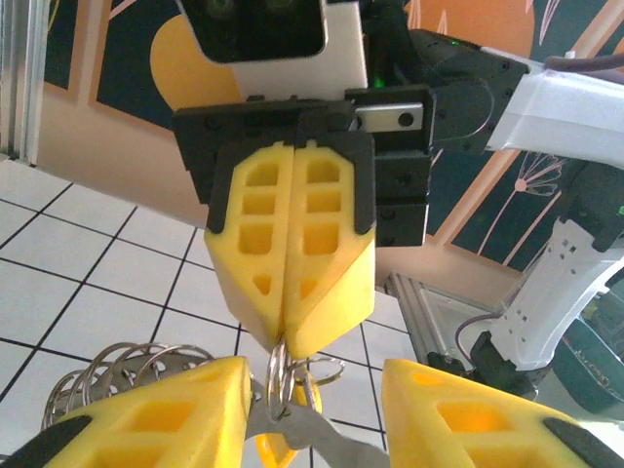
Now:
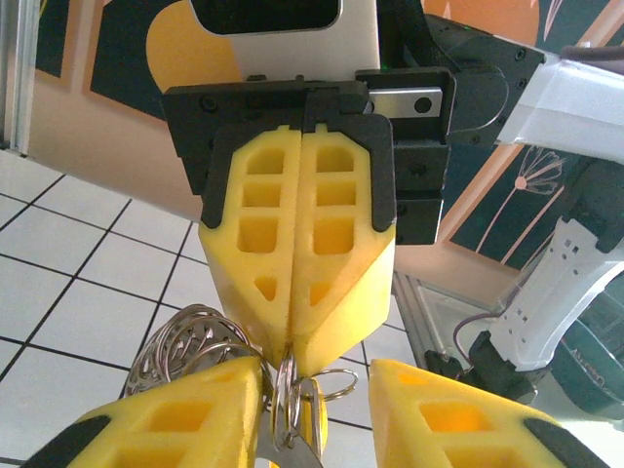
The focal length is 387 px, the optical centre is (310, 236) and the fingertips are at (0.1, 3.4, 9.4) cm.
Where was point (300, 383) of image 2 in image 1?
[293, 369]
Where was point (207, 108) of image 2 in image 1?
[211, 127]
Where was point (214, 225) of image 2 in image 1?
[218, 231]
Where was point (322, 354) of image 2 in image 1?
[309, 340]
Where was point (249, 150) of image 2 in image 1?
[248, 165]
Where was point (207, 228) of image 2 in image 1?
[211, 233]
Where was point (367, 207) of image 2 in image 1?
[350, 213]
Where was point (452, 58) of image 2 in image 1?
[439, 72]
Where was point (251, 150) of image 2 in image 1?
[250, 165]
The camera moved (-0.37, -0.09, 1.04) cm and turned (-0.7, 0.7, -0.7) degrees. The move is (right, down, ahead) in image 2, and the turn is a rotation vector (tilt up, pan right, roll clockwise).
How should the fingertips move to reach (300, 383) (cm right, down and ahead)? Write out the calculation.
In image 1: (293, 369)
Lens distortion: small
Corrected for the turn = (293, 369) rotated by (0.7, -0.7, 0.7) degrees = (287, 364)
Shift in y = 364 − 383 = -19 px
Pixels from centre = 364 − 236 = 128 px
Depth = (focal length × move down − pixels from centre × move ahead) / shift = (387 × (-0.09) − 128 × 1.04) / (-19) = (-34.83 − 133.12) / (-19) = -167.95 / (-19) = 8.8 cm
Right of the camera = (x − centre x) × depth / focal length = (300 − 310) × 8.8 / 387 = -0.2 cm
Down from the camera = (y − centre y) × depth / focal length = (383 − 236) × 8.8 / 387 = 3.3 cm
Offset = (right, down, depth) − fingertips = (-0.2, 3.3, 8.8) − (0.1, 3.4, 9.4) = (-0.3, -0.1, -0.6) cm
Is that point where the fingertips would close? yes
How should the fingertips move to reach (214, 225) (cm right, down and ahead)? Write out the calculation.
In image 1: (218, 231)
Lens distortion: small
Corrected for the turn = (218, 231) rotated by (0.7, -0.7, 0.7) degrees = (213, 225)
Shift in x = 213 − 214 = -1 px, too small to triangulate
Estimated depth ≈ 10.0 cm
Right of the camera = (x − centre x) × depth / focal length = (214 − 310) × 10.0 / 387 = -2.5 cm
Down from the camera = (y − centre y) × depth / focal length = (225 − 236) × 10.0 / 387 = -0.3 cm
Offset = (right, down, depth) − fingertips = (-2.5, -0.3, 10.0) − (0.1, 3.4, 9.4) = (-2.6, -3.7, 0.6) cm
Is that point where the fingertips would close? no
